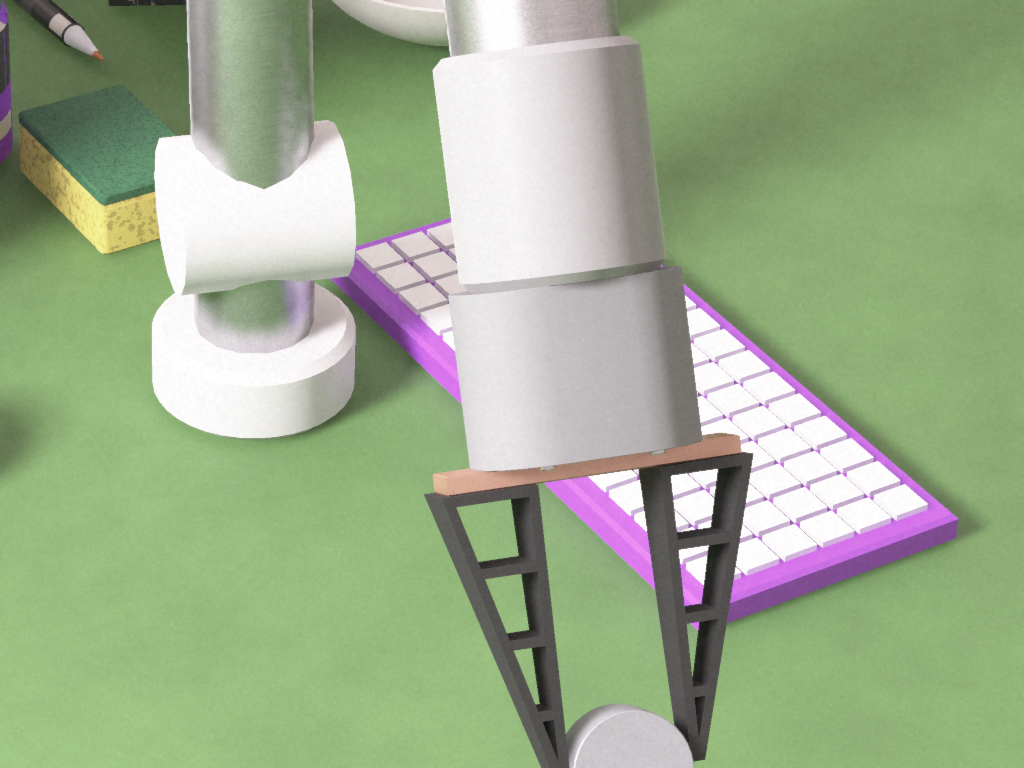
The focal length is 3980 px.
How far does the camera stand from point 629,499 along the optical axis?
5.428 ft

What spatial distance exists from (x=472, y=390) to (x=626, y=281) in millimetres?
56

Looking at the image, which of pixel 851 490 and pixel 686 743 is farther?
pixel 851 490

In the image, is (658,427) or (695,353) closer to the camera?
(658,427)

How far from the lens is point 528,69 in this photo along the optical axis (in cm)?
116.3

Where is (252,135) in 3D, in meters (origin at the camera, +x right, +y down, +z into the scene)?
(-0.107, -0.103, 1.644)

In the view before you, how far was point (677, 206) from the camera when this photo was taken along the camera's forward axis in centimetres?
187.6

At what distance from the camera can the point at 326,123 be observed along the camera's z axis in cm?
168.3

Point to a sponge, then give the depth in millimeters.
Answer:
(97,164), 1824 millimeters

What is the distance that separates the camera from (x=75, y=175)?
5.972 ft

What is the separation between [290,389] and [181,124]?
26.9cm

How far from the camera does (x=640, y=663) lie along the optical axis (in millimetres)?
1593

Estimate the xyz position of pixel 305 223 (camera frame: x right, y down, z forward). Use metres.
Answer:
(-0.086, -0.067, 1.661)

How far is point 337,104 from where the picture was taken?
194.1cm

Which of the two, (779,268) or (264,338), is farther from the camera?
(779,268)

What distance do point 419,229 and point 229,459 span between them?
183 mm

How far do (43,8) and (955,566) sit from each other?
1.946ft

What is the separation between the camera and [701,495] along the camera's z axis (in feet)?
5.443
